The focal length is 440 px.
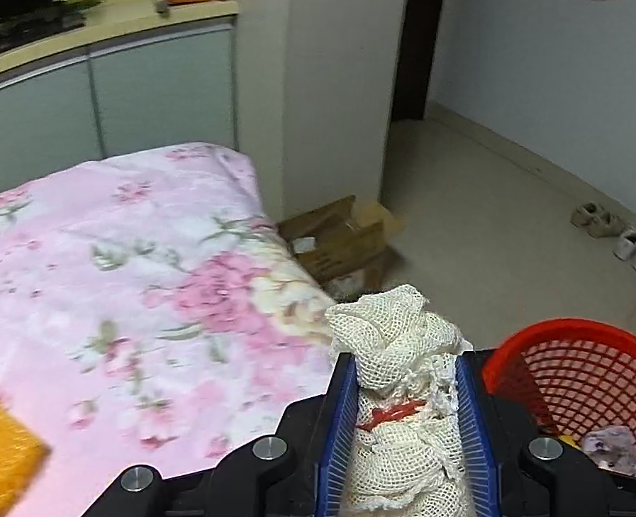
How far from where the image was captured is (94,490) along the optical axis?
0.198m

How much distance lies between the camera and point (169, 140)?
1102 mm

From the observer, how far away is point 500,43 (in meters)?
1.826

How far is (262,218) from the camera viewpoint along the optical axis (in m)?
0.403

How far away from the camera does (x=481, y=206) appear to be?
5.505 ft

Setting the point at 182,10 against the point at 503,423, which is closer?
the point at 503,423

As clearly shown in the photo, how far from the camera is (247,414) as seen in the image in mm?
237

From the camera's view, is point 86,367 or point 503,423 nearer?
point 503,423

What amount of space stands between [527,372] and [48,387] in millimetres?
371

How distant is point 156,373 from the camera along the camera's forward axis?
0.255m

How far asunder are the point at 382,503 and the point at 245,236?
0.295 meters

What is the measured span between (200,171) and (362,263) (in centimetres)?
73.1

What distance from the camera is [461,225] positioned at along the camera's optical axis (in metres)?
1.567

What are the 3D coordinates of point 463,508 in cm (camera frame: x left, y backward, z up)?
(-3.5, -9.6, -6.5)

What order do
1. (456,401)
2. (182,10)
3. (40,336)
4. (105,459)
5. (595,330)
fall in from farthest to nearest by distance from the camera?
1. (182,10)
2. (595,330)
3. (40,336)
4. (105,459)
5. (456,401)

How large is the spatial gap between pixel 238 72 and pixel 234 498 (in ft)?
3.779

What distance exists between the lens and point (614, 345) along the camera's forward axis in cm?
30.3

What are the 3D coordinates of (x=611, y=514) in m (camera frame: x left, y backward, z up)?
(-0.051, -0.056, -0.048)

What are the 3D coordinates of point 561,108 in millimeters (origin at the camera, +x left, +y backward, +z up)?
(-1088, -1693, 700)

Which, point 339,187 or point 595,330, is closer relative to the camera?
point 595,330

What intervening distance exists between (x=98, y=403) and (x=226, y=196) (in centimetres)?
24.1

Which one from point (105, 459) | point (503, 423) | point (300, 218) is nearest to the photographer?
point (503, 423)

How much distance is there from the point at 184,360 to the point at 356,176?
3.213 feet
